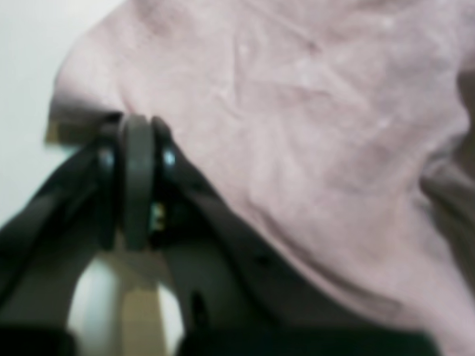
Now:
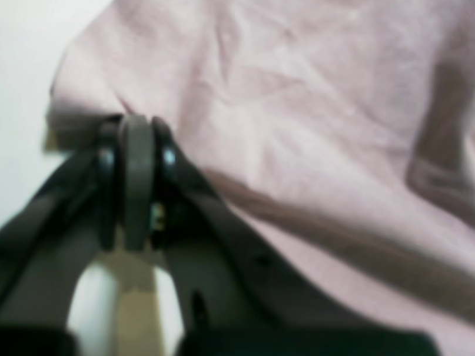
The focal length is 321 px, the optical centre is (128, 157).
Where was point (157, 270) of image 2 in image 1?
hidden
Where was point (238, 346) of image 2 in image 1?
on the gripper
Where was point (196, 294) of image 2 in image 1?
on the gripper
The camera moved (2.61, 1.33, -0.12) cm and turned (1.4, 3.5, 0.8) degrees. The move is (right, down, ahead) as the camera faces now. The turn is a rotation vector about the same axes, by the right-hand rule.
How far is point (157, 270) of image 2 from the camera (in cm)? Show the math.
Match in image 1: hidden, so can't triangulate
Depth by eye ≈ 11.6 cm
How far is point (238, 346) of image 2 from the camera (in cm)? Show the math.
Match in image 1: it moves with the camera, so can't triangulate
Depth by eye ≈ 4.0 cm
